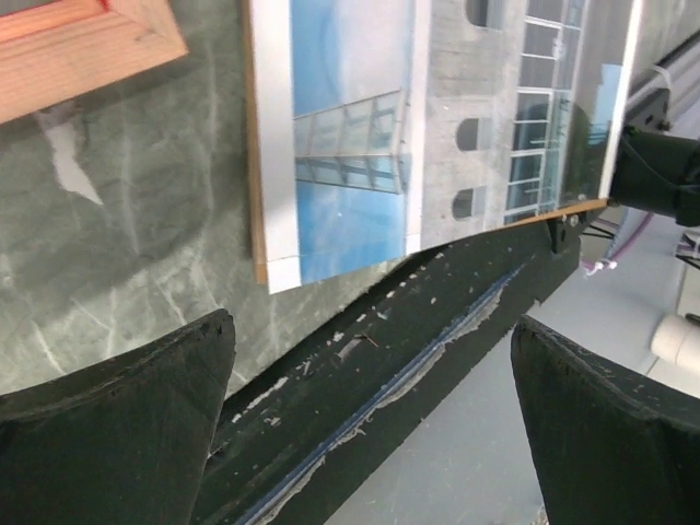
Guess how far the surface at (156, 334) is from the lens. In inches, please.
7.4 inches
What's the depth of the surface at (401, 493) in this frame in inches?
13.6 inches
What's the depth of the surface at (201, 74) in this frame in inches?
6.6 inches
